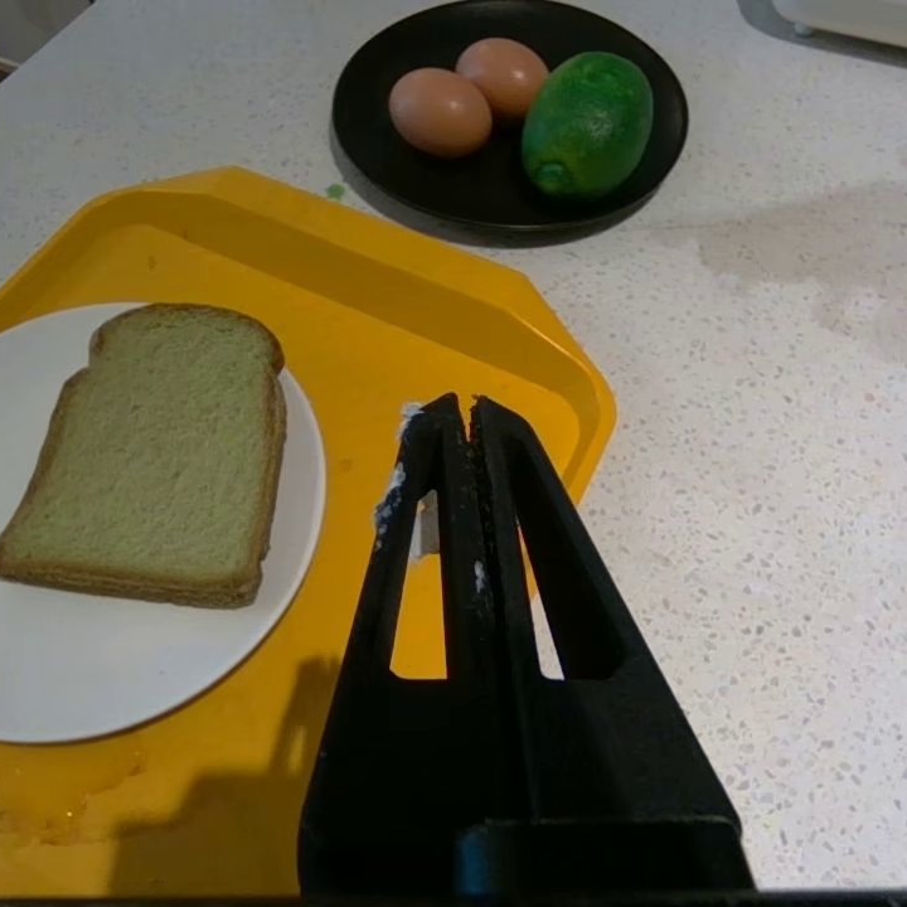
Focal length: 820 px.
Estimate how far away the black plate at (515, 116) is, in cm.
47.5
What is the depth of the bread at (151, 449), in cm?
36.3
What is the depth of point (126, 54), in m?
0.532
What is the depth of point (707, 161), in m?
0.471
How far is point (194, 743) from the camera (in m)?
0.314
